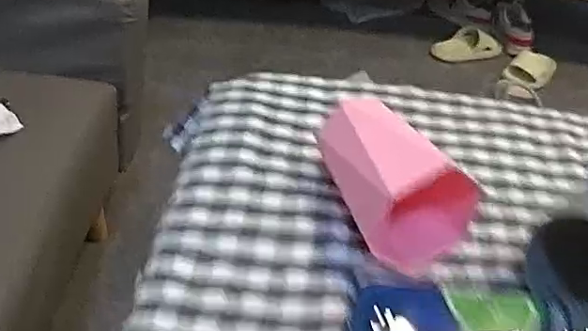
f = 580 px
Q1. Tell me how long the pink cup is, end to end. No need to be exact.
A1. 10 cm

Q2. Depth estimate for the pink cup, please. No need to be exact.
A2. 28 cm

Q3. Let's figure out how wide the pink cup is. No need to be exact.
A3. 6 cm

